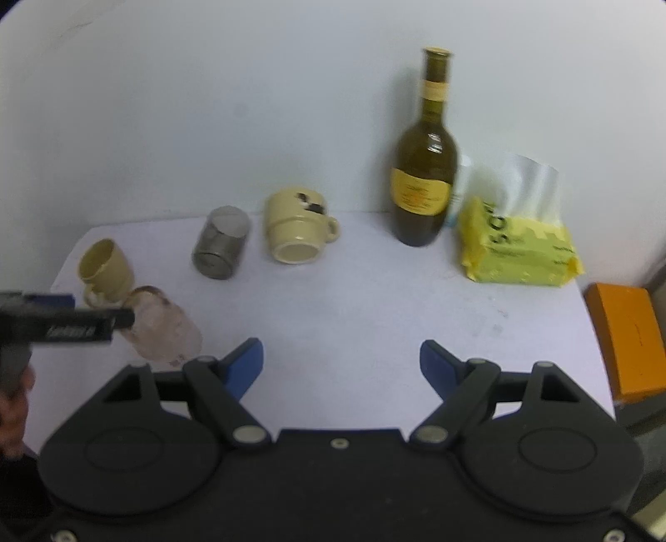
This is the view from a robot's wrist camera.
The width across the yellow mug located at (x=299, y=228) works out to 9 cm.
